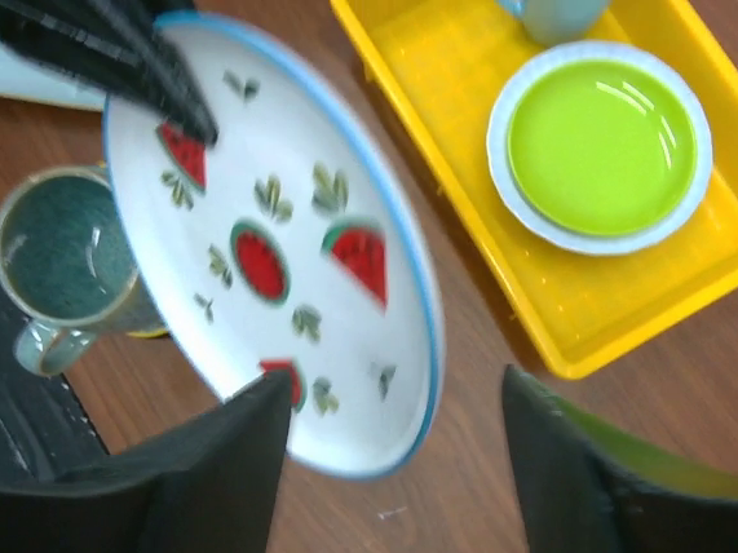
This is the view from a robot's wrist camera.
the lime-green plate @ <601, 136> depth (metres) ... 0.418
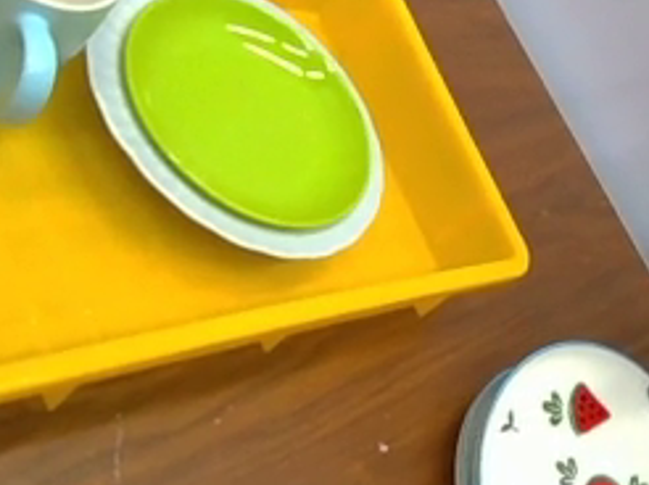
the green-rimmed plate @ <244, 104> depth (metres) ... 0.568
